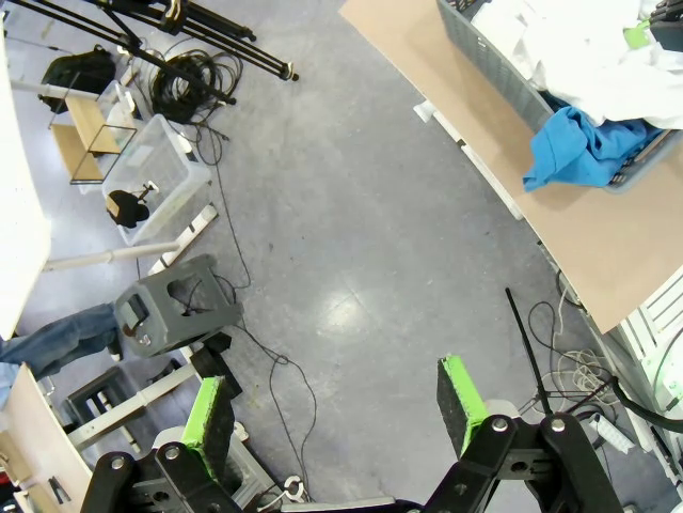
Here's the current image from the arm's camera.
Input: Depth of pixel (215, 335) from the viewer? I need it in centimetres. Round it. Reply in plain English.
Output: That's 164 cm.
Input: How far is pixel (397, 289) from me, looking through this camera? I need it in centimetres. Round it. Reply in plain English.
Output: It's 141 cm away.
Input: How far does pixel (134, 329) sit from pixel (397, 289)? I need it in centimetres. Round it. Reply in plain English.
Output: Looks like 101 cm.
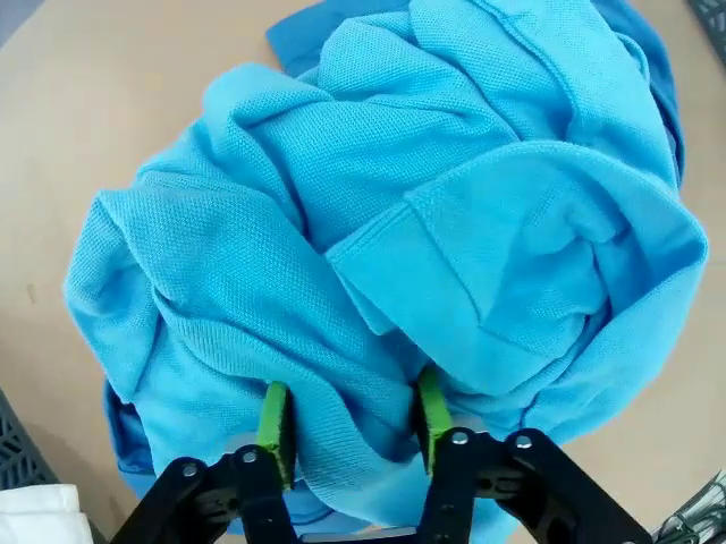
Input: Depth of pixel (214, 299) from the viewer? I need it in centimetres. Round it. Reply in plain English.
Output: That's 11 cm.
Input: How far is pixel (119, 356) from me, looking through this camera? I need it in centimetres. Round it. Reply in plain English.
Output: It's 13 cm away.
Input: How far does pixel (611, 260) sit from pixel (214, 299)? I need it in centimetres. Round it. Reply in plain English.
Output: Looks like 12 cm.
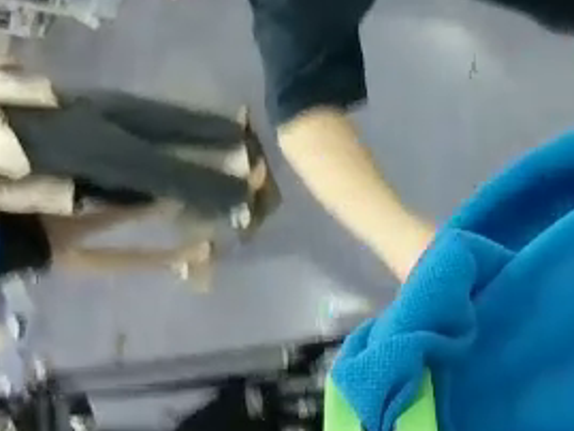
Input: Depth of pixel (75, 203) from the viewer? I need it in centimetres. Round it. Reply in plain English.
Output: That's 248 cm.
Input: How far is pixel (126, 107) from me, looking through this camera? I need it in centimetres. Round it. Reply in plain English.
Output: It's 246 cm away.
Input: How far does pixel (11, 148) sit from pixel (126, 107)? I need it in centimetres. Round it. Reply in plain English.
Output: Looks like 53 cm.
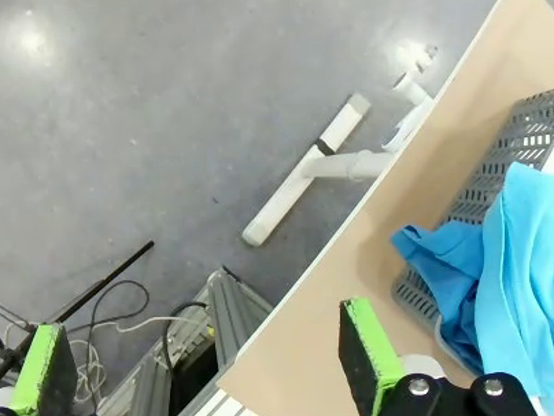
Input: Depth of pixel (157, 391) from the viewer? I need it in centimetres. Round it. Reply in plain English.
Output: That's 100 cm.
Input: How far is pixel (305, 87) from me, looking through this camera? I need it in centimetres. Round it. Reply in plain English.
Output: It's 136 cm away.
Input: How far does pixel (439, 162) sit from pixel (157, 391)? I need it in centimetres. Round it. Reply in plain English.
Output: Looks like 78 cm.
